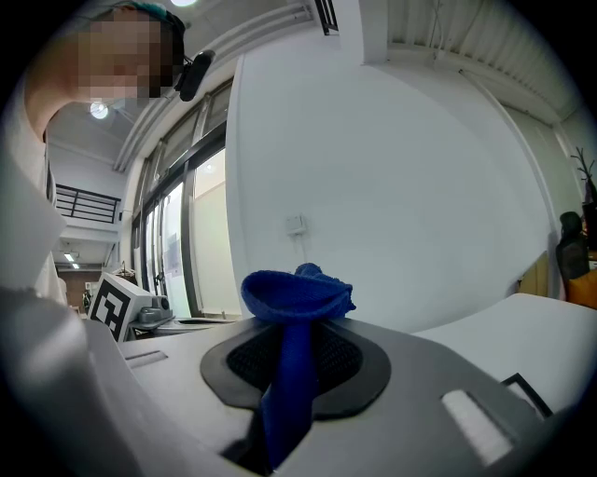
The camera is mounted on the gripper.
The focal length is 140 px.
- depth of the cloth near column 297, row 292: 3.7 inches.
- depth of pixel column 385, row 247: 19.7 inches.
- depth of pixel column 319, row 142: 24.3 inches.
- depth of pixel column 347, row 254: 21.4 inches.
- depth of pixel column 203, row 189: 52.9 inches.
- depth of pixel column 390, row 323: 17.8 inches.
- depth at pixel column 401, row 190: 19.5 inches.
